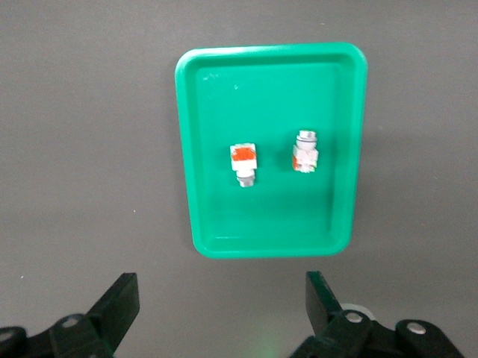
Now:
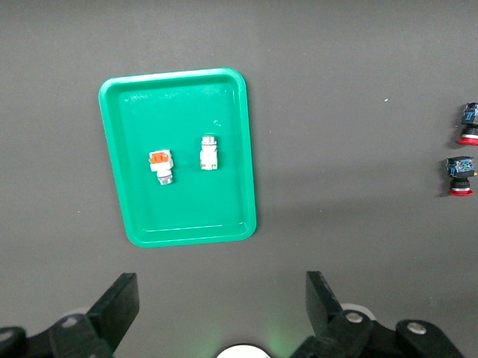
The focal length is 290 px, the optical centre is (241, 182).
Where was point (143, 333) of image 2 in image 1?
[198, 346]
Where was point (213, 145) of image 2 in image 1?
[313, 142]
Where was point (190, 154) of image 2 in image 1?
[277, 150]
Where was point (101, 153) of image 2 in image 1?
[167, 143]
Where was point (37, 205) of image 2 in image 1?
[86, 202]
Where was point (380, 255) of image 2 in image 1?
out of view
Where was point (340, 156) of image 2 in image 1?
[462, 161]
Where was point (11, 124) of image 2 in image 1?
[59, 103]
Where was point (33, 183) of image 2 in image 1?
[82, 176]
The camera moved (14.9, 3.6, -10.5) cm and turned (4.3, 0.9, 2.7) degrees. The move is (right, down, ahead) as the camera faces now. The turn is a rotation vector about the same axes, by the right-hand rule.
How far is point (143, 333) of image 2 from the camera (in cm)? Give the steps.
In image 1: (198, 346)
Lens distortion: small
Without the rotation = (198, 346) rotated by (-4.3, -0.9, -2.7) degrees = (200, 379)
Parallax in x = 200 - 143 = 57 px
Pixels from centre = 200 - 241 = -41 px
Depth = (focal length * move right - pixels from centre * move ahead) / parallax = (290 * 14.9 - (-41) * (-10.5)) / 57 = (4321 - 430.5) / 57 = 3890.5 / 57 = 68.3 cm
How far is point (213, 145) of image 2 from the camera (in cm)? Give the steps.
In image 1: (313, 142)
Lens distortion: small
Without the rotation = (313, 142) rotated by (-4.3, -0.9, -2.7) degrees = (306, 161)
Parallax in x = 306 - 213 = 93 px
Pixels from centre = 306 - 241 = 65 px
Depth = (focal length * move right - pixels from centre * move ahead) / parallax = (290 * 14.9 - 65 * (-10.5)) / 93 = (4321 - (-682.5)) / 93 = 5003.5 / 93 = 53.8 cm
